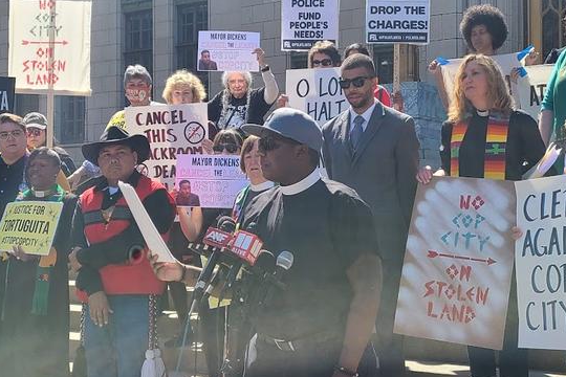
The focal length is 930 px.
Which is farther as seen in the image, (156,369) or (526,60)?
(526,60)

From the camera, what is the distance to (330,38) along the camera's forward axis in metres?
9.46

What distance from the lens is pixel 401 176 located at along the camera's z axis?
5.54 meters

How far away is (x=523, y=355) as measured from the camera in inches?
215

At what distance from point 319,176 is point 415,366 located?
9.13 ft

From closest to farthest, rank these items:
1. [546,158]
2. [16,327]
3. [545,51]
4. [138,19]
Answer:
1. [546,158]
2. [16,327]
3. [545,51]
4. [138,19]

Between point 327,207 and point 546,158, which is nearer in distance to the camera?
point 327,207

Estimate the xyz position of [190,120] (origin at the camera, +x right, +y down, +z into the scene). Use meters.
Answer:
(-0.76, -0.55, 7.56)

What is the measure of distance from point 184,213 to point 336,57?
73.0 inches

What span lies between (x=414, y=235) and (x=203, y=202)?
194 cm

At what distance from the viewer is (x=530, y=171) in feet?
17.4

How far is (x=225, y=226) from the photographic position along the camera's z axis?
3738 mm

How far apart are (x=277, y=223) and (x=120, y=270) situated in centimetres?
180

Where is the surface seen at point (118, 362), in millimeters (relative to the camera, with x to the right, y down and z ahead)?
(-970, 1032, 5478)

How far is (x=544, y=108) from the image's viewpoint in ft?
18.6

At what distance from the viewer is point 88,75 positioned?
914cm

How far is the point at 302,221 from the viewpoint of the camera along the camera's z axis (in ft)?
13.0

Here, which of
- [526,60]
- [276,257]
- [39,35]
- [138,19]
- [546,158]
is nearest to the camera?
[276,257]

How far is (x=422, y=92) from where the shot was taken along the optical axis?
12001 mm

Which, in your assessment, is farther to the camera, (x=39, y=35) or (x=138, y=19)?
(x=138, y=19)

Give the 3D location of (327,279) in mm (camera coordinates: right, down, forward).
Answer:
(187, 381, 3913)

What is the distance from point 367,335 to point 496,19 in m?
3.49

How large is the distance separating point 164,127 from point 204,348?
7.11 ft
